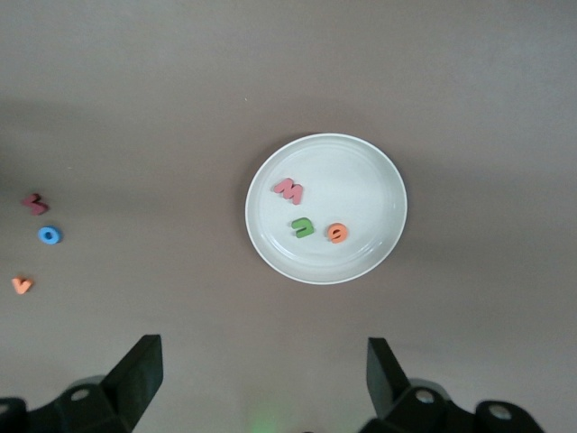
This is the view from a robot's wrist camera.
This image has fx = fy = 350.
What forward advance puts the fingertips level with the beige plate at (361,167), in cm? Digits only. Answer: 27.3
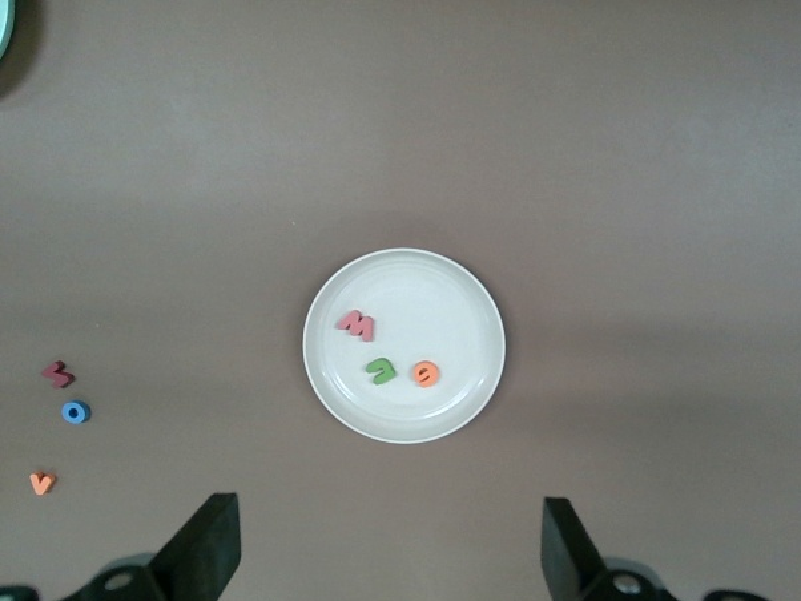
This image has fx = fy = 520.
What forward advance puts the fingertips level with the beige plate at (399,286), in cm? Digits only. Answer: 35.8
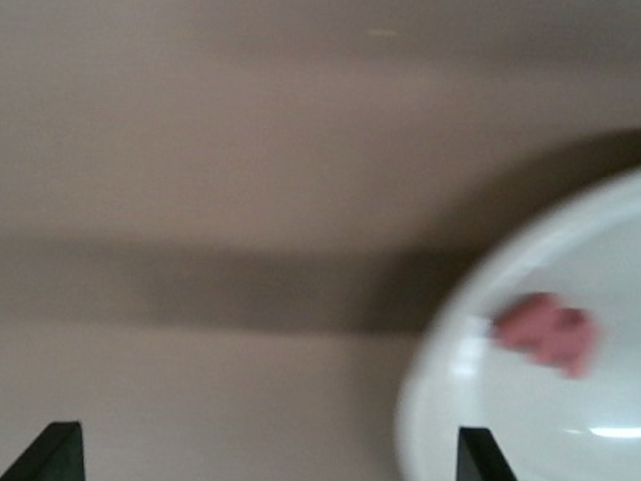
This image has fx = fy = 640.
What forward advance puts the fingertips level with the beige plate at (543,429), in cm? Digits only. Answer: 7.6
